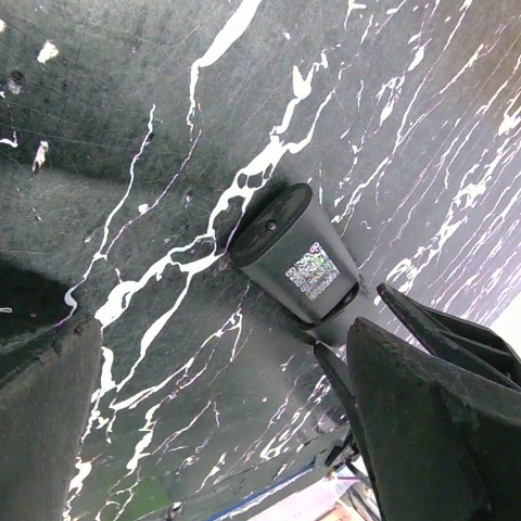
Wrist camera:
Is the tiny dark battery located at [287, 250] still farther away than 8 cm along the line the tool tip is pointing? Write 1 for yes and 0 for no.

0

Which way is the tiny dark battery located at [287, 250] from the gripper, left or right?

Pretty sure it's right.

